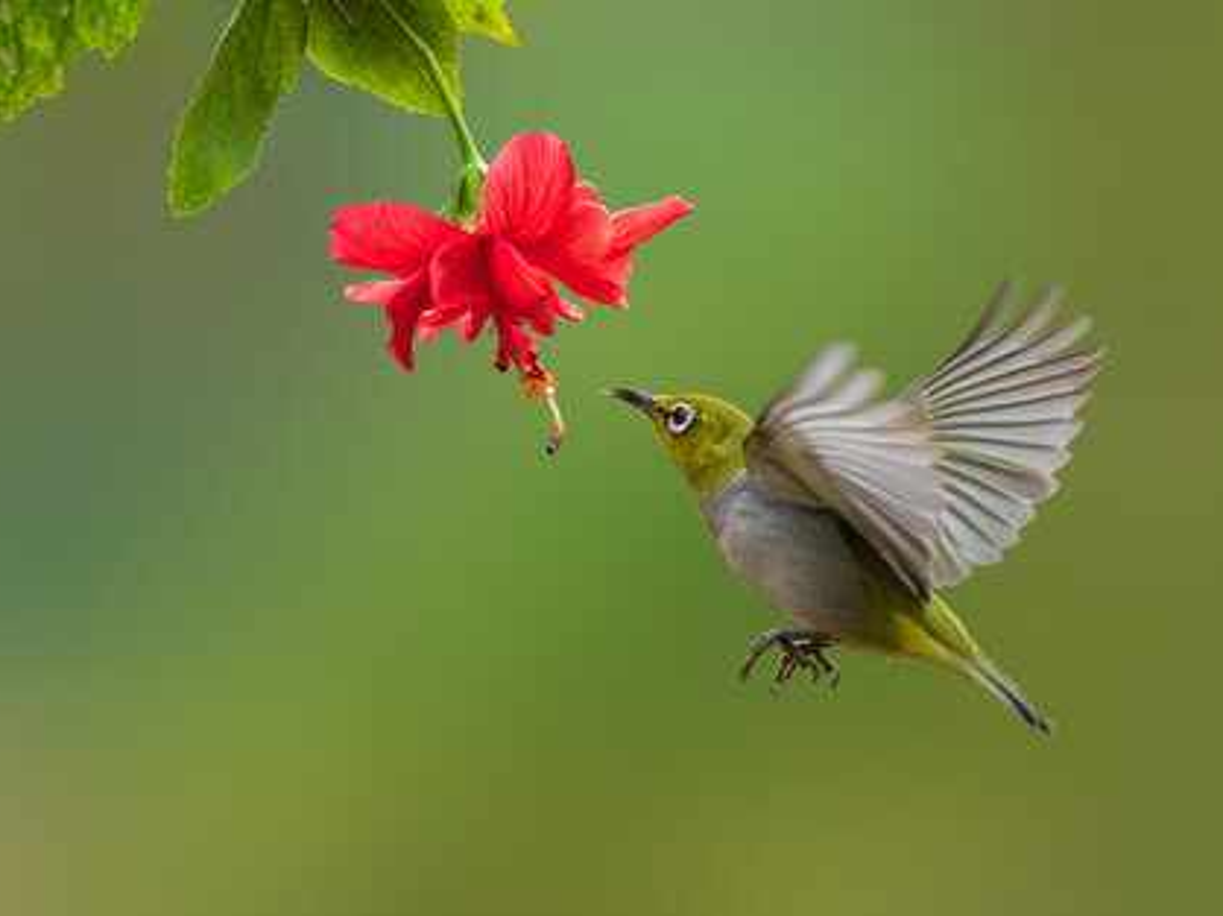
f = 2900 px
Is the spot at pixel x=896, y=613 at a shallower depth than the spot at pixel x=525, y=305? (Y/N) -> N
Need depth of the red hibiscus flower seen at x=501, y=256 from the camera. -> 53.1 cm
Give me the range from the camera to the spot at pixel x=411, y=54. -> 53.6 cm
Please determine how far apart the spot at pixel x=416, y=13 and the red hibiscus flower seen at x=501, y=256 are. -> 4.9 cm
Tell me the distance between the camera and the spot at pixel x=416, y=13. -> 53.9 cm
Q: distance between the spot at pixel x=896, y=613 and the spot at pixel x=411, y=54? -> 20.0 cm
